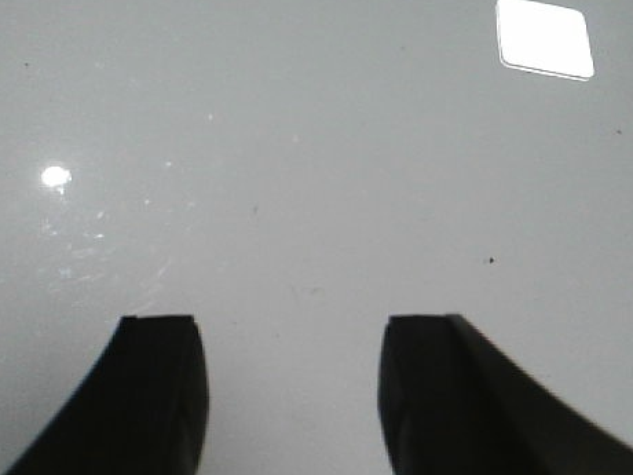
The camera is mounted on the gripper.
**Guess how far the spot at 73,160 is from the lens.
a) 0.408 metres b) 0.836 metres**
a) 0.408 metres

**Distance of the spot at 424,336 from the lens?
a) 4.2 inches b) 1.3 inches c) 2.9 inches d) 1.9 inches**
a) 4.2 inches

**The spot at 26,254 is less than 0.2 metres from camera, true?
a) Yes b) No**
b) No

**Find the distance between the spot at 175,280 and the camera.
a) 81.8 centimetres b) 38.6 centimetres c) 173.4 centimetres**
b) 38.6 centimetres

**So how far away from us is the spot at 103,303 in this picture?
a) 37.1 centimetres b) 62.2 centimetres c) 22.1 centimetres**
a) 37.1 centimetres

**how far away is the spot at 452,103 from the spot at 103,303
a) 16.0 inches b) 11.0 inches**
b) 11.0 inches

